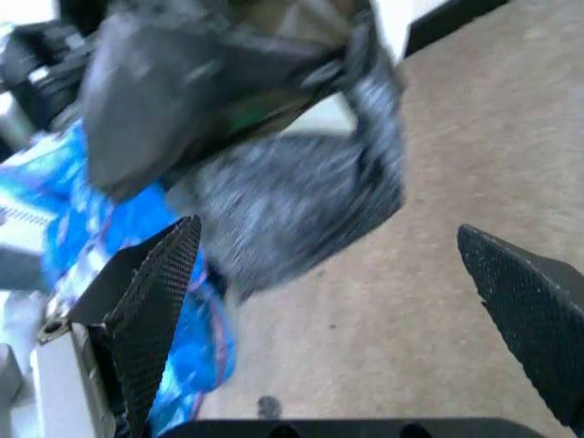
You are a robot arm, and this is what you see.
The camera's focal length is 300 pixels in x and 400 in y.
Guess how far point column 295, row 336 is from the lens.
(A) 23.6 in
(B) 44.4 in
A
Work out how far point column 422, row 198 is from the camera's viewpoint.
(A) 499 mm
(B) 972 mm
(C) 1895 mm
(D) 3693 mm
A
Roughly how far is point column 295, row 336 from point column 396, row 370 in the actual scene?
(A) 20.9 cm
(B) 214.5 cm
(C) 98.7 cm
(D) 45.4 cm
A
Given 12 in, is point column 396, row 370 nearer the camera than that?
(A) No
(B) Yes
A
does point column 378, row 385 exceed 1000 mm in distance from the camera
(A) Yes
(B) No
B
